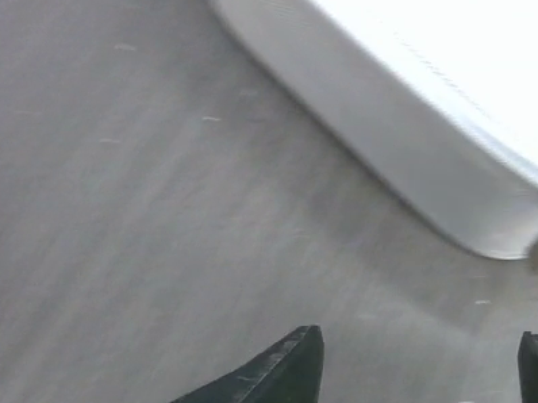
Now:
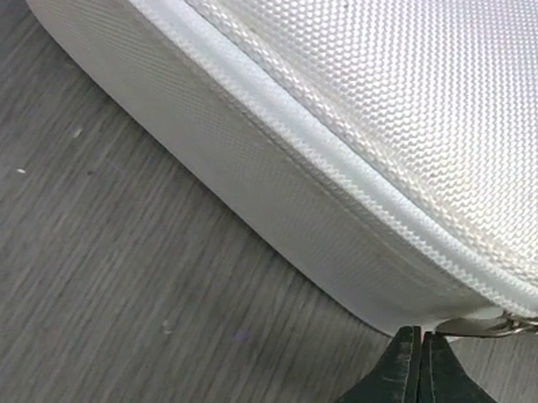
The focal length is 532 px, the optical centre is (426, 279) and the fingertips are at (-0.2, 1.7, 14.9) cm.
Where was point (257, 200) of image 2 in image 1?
[373, 136]
